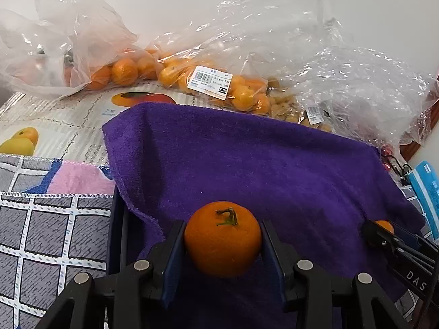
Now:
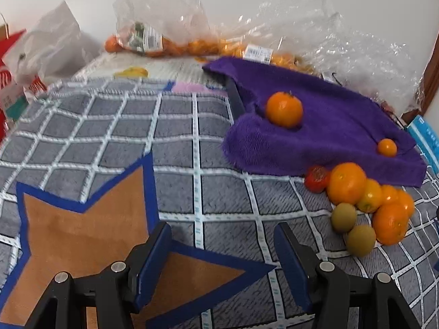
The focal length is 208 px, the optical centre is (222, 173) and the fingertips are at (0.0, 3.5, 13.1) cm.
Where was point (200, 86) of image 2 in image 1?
[94, 170]
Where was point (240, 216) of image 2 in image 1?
out of view
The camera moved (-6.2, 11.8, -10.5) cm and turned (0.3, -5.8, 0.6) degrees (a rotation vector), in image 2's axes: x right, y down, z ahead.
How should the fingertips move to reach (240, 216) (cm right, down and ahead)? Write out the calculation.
In image 1: out of view, so can't triangulate
Depth ≈ 14.3 cm
Right of the camera = (x − centre x) × depth / focal length = (240 − 222) × 14.3 / 208 = 1.2 cm
Down from the camera = (y − centre y) × depth / focal length = (216 − 173) × 14.3 / 208 = 3.0 cm
Offset = (right, down, depth) − fingertips = (1.2, 3.0, 14.3) − (0.0, 3.5, 13.1) = (1.2, -0.5, 1.2) cm
Would the fingertips close on that exact spot? maybe
